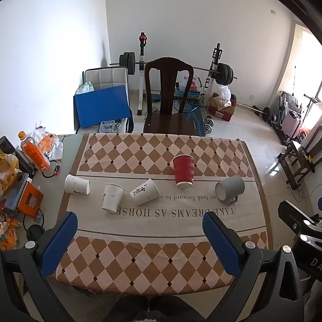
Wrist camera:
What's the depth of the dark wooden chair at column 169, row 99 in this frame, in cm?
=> Depth: 126.4 centimetres.
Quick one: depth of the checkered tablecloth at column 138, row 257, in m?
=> Close to 0.440 metres.
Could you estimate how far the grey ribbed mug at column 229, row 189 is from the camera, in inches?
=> 19.2 inches or so.
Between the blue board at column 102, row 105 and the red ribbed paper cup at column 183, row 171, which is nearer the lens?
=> Pretty sure it's the red ribbed paper cup.
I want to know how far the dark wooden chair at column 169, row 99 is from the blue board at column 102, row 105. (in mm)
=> About 596 millimetres.
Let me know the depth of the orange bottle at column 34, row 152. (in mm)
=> Approximately 522 millimetres.
